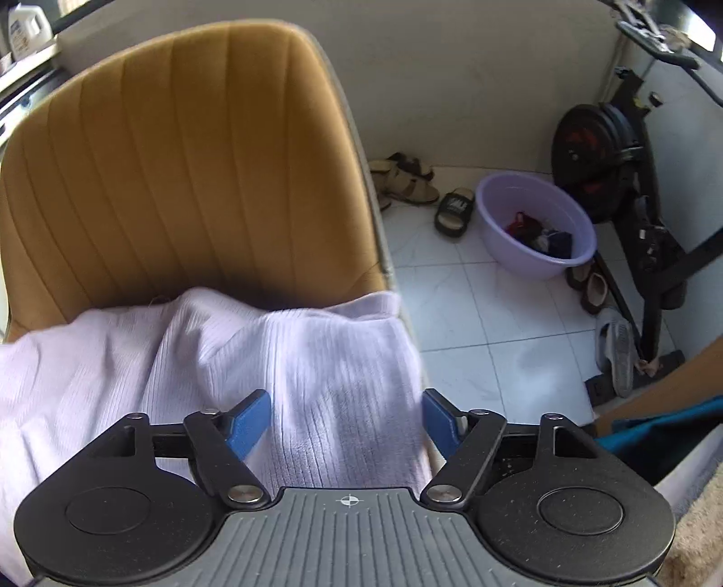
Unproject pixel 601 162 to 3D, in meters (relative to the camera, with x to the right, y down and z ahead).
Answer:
(0.863, -0.496, 0.812)

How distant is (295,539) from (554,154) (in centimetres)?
151.9

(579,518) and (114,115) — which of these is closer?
(579,518)

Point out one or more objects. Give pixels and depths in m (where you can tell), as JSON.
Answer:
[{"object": "chair", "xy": [180, 158], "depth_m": 0.233}, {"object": "exercise bike", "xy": [632, 180]}]

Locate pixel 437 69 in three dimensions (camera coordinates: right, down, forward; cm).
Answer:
(34.1, -88.8, 98.9)

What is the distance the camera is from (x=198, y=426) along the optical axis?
8.4cm

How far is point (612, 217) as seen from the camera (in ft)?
2.838

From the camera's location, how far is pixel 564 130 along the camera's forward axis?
99.0 cm

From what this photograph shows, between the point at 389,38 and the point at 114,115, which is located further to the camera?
the point at 389,38

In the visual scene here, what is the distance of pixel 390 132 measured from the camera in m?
1.232

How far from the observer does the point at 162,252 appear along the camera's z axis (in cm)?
28.5

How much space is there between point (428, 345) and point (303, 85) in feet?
2.618

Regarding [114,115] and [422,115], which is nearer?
[114,115]

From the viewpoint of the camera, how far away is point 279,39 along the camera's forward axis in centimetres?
19.4

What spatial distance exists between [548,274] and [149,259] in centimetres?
108.8

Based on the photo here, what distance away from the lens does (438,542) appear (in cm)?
4.4

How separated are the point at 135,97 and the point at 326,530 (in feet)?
1.009

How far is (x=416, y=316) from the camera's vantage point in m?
0.964
